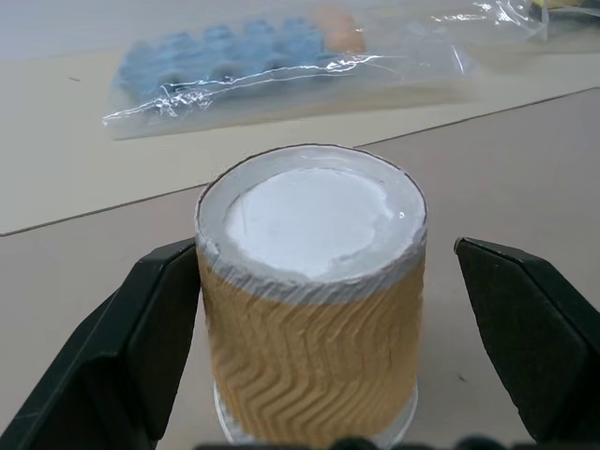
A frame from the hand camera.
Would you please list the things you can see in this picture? Cylinder, clear plastic bags, bumpy blue item, black gripper fingers, tabletop
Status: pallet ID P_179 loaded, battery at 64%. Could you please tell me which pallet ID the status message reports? The reported pallet ID is P_179.
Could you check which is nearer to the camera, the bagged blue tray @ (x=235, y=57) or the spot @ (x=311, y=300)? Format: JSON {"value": "spot @ (x=311, y=300)"}
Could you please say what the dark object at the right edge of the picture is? A black gripper finger
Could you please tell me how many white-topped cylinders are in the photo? There is one white-topped cylinder.
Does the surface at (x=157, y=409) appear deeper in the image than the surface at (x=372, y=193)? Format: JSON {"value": false}
